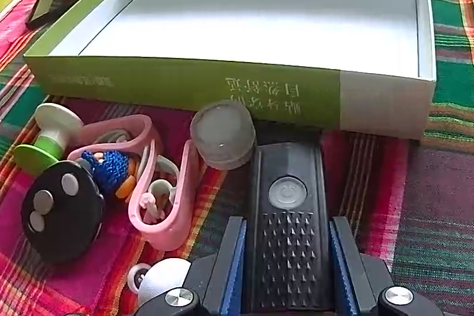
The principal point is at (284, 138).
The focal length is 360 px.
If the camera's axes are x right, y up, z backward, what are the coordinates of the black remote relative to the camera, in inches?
0.0, -1.0, -4.5

